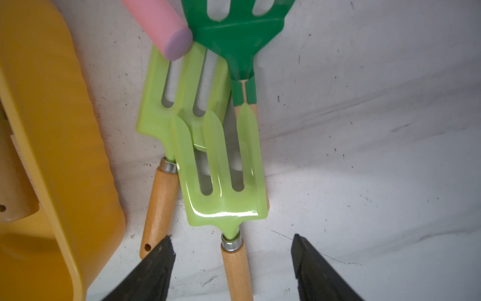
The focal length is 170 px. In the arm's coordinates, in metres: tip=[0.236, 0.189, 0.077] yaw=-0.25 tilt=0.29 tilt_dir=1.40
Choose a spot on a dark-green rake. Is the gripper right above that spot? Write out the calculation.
Dark-green rake: at (234, 28)
Going straight down, the gripper lands at: (236, 208)
Error right in the picture ≈ -0.003 m
Error up in the picture ≈ 0.126 m
Picture right, in the arm's axes = (cos(yaw), sin(yaw)) = (cos(-0.25), sin(-0.25)) = (0.969, -0.247)
Picture up, in the arm's axes = (-sin(yaw), cos(yaw)) = (0.247, 0.969)
Move = error right × picture right + error up × picture up = -0.003 × (0.969, -0.247) + 0.126 × (0.247, 0.969) = (0.028, 0.123) m
Target = tip + move = (0.236, 0.189) + (0.028, 0.123) = (0.264, 0.312) m
Distance to move = √(0.028² + 0.123²) = 0.126 m
Lined up (within 0.02 m)? 0.126 ≥ 0.02, so no
